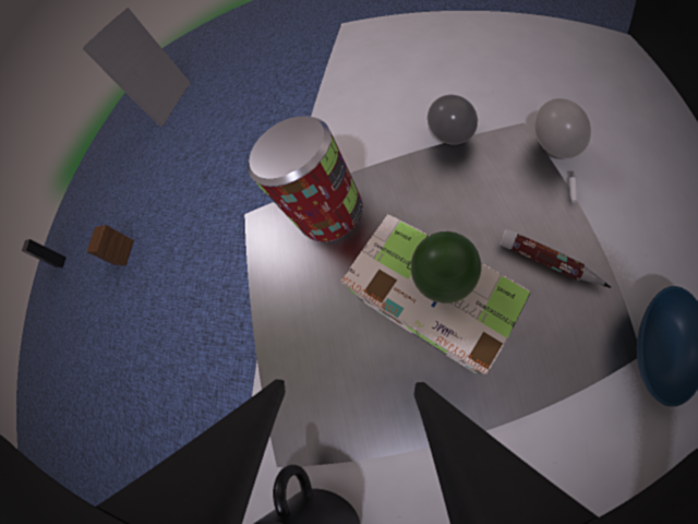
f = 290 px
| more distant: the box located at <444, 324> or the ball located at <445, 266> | the box |
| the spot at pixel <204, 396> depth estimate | 1010mm |
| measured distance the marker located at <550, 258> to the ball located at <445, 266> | 138mm |
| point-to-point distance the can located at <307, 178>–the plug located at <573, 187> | 265mm |
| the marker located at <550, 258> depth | 217mm |
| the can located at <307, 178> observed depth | 207mm |
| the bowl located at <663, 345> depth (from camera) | 158mm |
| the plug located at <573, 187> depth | 237mm |
